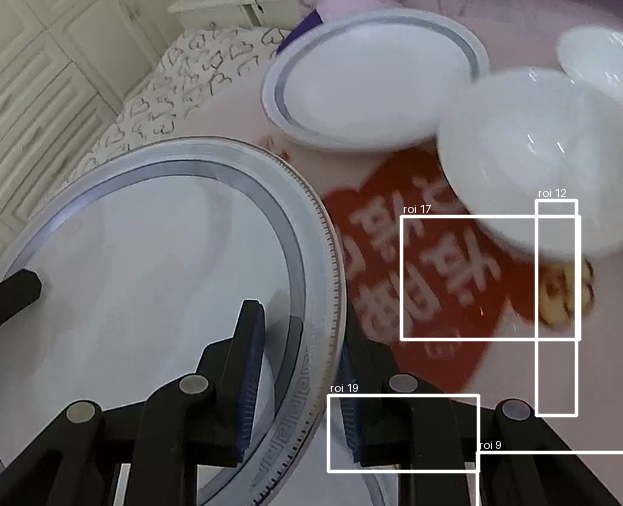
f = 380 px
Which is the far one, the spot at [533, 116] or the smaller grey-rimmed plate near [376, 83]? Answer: The smaller grey-rimmed plate near [376, 83]
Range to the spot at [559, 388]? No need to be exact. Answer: 165 millimetres
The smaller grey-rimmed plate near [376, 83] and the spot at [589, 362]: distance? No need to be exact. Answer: 283 millimetres
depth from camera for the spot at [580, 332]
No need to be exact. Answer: 173 millimetres
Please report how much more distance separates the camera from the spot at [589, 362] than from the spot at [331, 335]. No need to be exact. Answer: 59 millimetres
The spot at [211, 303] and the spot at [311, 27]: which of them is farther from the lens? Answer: The spot at [311, 27]
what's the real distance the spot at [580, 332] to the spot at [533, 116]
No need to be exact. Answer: 131 millimetres
